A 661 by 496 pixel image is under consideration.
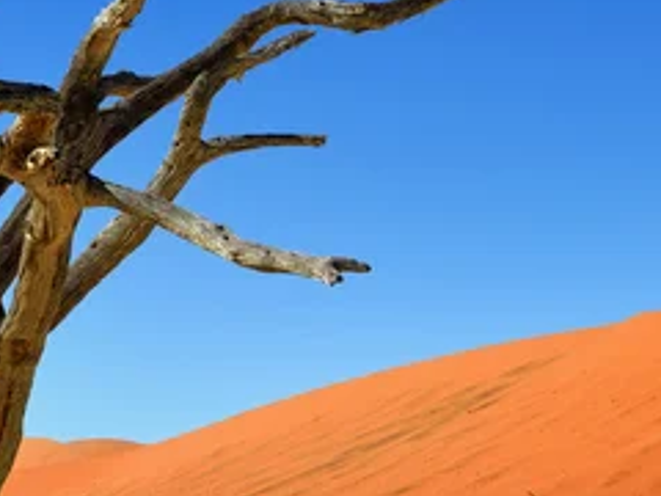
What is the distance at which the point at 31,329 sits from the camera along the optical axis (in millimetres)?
6015

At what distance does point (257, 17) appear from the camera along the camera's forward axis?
6424 millimetres

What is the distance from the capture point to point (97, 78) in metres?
5.67

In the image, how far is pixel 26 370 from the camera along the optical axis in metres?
6.13

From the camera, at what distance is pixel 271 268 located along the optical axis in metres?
4.81

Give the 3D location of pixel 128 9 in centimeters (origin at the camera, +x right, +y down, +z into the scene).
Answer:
(-74, -87, 543)

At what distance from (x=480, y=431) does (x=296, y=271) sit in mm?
47980

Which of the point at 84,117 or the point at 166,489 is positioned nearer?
the point at 84,117

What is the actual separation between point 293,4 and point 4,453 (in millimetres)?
2260

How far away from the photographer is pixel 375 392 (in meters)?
64.9

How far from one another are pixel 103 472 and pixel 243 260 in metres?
71.1

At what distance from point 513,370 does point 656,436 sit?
1508 centimetres

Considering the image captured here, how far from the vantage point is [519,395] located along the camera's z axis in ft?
181

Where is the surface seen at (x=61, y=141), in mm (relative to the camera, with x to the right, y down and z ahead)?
(-1023, -402, 5613)

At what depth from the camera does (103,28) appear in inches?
218

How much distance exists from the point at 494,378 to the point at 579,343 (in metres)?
4.31

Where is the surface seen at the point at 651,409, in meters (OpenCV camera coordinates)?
(10.47, 5.27, 47.86)

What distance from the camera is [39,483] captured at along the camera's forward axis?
77.8 metres

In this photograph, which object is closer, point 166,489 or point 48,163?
point 48,163

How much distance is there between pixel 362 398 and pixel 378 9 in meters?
59.3
